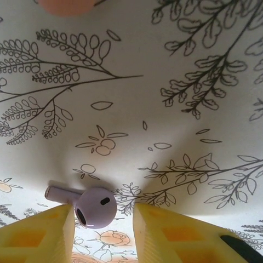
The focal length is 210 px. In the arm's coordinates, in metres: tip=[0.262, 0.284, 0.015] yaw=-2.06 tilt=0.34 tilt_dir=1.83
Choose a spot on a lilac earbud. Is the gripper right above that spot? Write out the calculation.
Lilac earbud: pixel (95, 207)
Spot straight below the gripper: (104, 212)
Gap right in the picture ≈ -0.002 m
Gap up in the picture ≈ 0.012 m
Picture right, in the arm's axes = (cos(yaw), sin(yaw)) = (cos(-2.06), sin(-2.06)) = (-0.470, -0.883)
Picture up, in the arm's axes = (-sin(yaw), cos(yaw)) = (0.883, -0.470)
Move = gap right × picture right + gap up × picture up = -0.002 × (-0.470, -0.883) + 0.012 × (0.883, -0.470) = (0.012, -0.004) m
Target = tip + move = (0.262, 0.284) + (0.012, -0.004) = (0.274, 0.280) m
Length of the move = √(0.012² + (-0.004)²) = 0.013 m
Lined up (within 0.02 m)? 0.013 < 0.02, so yes
